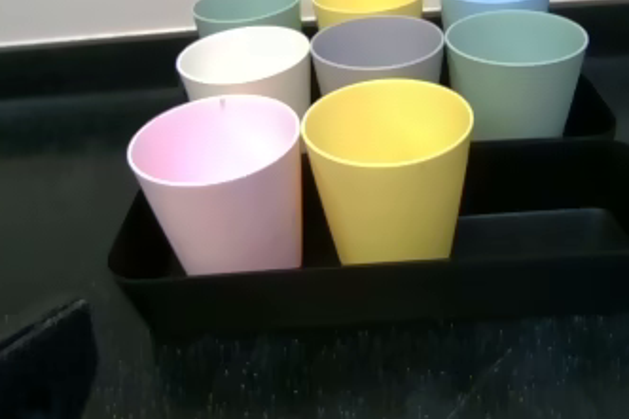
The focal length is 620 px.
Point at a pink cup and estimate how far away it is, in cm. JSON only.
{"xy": [216, 186], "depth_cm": 25.1}
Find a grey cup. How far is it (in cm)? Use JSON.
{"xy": [377, 52], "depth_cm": 38.6}
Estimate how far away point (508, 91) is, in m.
0.33
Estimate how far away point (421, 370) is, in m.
0.28
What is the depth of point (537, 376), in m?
0.27
